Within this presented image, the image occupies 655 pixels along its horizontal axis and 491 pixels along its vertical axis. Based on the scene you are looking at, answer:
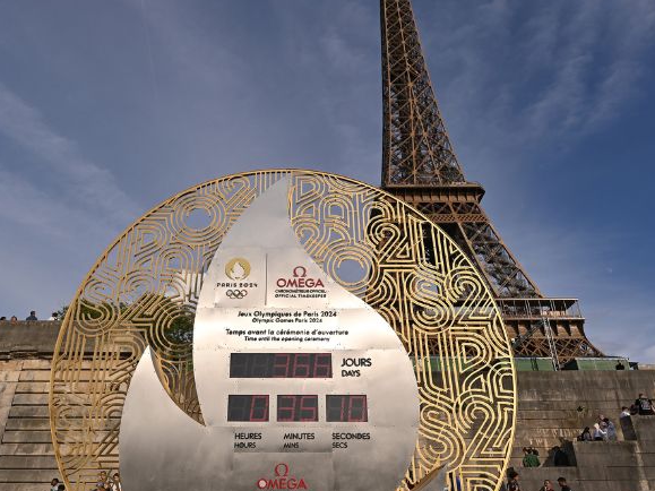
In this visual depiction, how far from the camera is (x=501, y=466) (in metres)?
6.71

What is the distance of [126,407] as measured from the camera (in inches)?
245

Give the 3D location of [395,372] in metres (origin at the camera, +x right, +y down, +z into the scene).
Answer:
(0.80, 1.54, 6.67)

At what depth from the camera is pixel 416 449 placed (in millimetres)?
6753

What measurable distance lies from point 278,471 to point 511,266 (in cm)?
3192

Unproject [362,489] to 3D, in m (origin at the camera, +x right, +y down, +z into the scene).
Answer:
(0.38, 2.75, 6.17)

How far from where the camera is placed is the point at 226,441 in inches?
244

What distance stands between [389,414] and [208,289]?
2690mm

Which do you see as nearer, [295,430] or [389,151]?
[295,430]

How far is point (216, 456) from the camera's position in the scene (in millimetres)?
6123

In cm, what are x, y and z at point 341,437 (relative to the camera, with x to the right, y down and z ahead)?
(14, 221, 632)

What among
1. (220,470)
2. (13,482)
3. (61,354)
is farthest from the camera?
(13,482)

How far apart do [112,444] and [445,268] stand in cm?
514

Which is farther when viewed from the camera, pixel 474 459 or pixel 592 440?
pixel 592 440

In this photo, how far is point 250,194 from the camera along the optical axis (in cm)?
791

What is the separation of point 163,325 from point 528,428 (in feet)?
46.7

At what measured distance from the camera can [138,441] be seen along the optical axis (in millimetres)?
6112

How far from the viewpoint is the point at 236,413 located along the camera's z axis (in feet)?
20.7

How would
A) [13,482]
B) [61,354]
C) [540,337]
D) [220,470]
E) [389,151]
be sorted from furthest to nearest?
[389,151]
[540,337]
[13,482]
[61,354]
[220,470]

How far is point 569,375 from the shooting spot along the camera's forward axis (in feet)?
60.8

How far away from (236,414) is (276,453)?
63 centimetres

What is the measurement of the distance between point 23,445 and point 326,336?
1213 cm

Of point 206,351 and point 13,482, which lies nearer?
point 206,351
